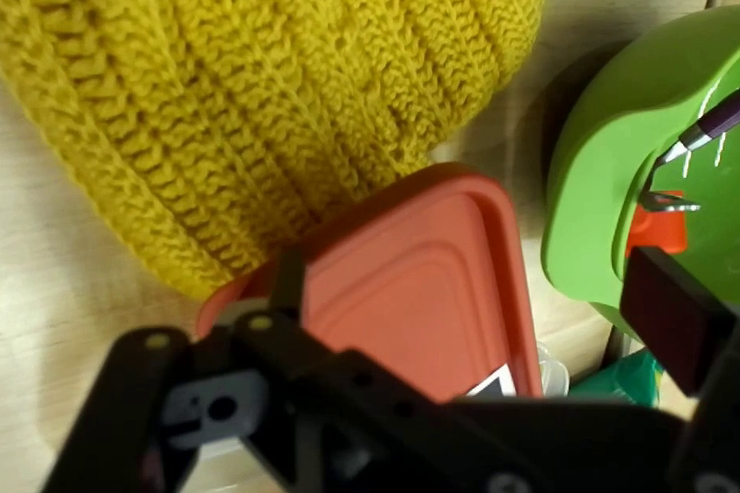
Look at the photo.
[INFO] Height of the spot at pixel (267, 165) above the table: 4cm
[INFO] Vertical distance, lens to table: 21cm
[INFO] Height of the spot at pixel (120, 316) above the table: 0cm
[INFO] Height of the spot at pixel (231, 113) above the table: 4cm
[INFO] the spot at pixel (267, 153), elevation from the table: 4cm
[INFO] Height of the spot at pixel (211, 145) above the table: 4cm
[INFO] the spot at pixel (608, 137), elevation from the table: 8cm
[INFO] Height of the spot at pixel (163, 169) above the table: 4cm
